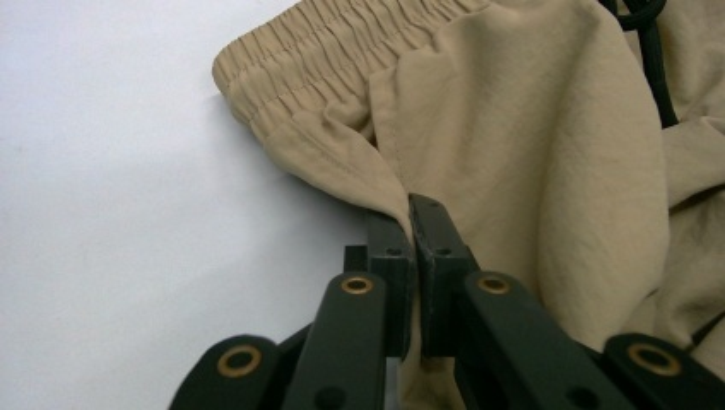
spatial distance the shorts at <532, 128> to pixel <428, 120> = 3.0 centimetres
spatial distance pixel <613, 152> to pixel <573, 376> = 6.2 centimetres
spatial distance pixel <342, 221> to pixel <288, 316> = 3.2 centimetres
spatial distance pixel <589, 127> to pixel <144, 234> = 12.9 centimetres
the shorts at <532, 128> distance to camera = 10.4 centimetres
depth to pixel <428, 120> = 11.6 centimetres
depth reading for pixel <573, 376> = 5.0 centimetres
